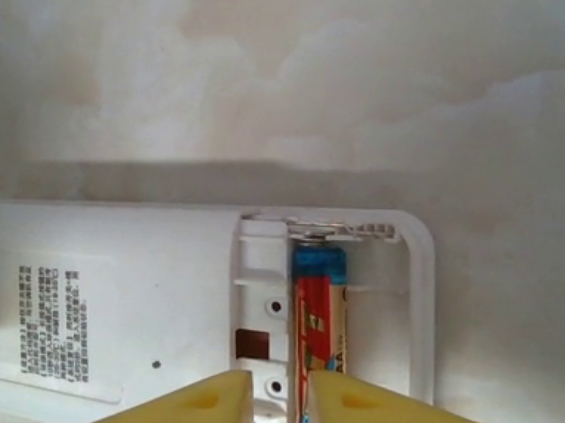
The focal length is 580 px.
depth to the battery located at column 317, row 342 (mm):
112
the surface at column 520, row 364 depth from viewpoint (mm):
111
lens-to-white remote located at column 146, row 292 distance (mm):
122
